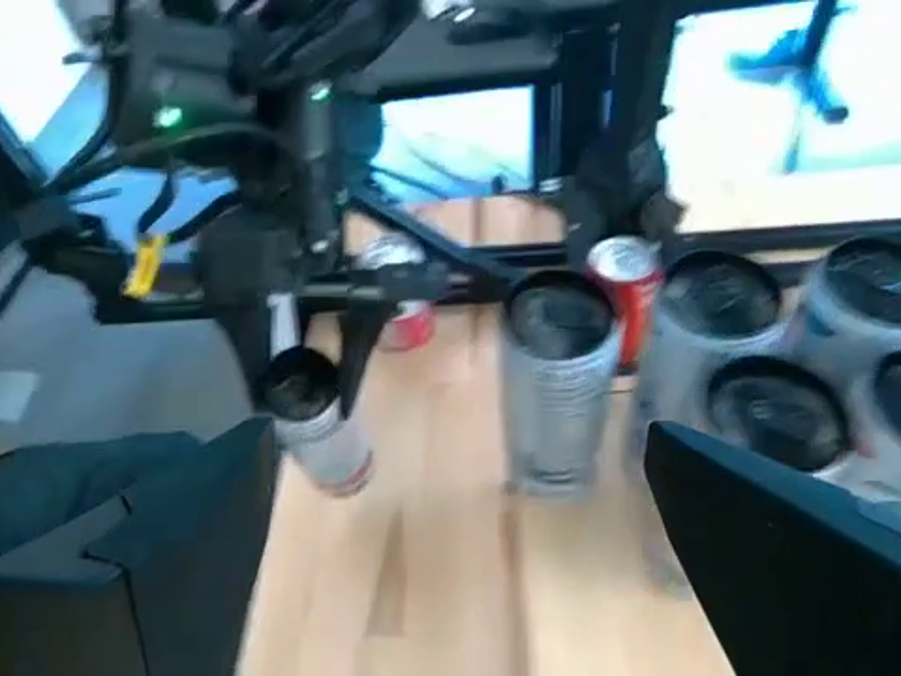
Suppose the image is rotated so its right edge becomes the top edge. Would the cola can seen at (321, 438) be above or below the silver can seen at (560, 337)?

below

If the cola can seen at (321, 438) were moved to the opposite side of the gripper, would it then be to the left of the gripper from the camera's view?

no

